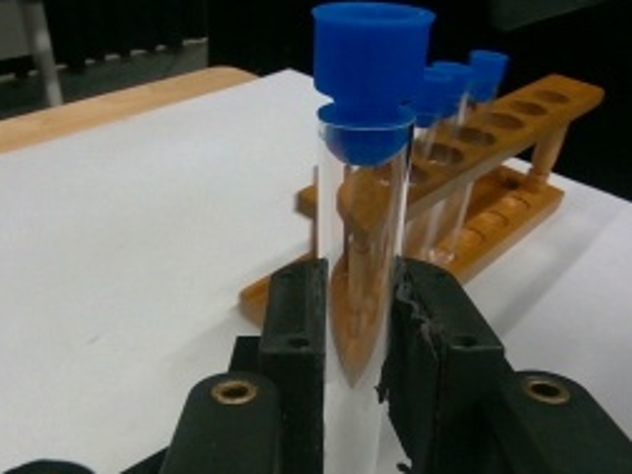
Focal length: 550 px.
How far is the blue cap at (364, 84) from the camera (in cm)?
6.7
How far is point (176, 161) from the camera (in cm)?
39.9
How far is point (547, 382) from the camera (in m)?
0.073
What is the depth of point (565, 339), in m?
0.284
